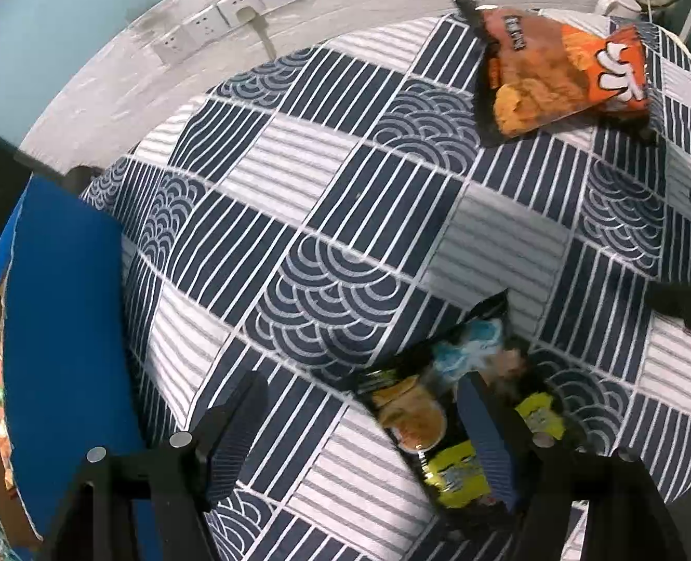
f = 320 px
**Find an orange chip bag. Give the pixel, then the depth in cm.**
(559, 70), 12.4 cm

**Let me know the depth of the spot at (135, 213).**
In this image, the depth of the spot at (135, 213) is roughly 24.6 cm.

